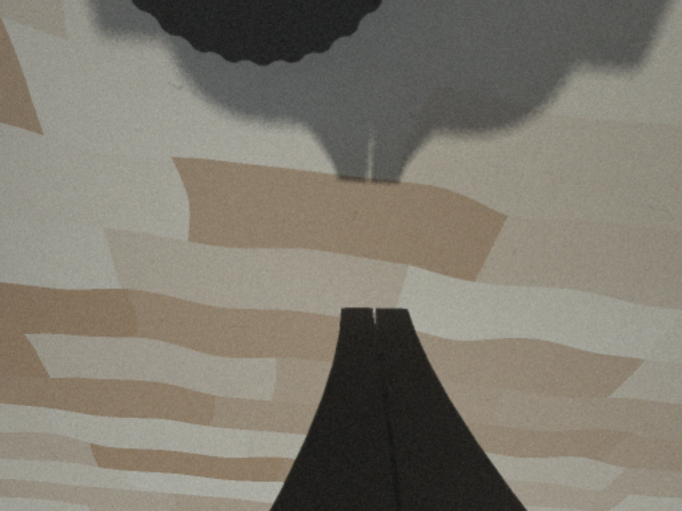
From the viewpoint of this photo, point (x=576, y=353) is 15.6 centimetres away.
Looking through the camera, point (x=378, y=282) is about 13.7 centimetres away.
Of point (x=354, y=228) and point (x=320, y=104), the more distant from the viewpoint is point (x=354, y=228).
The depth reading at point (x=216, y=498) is 24.5 centimetres.
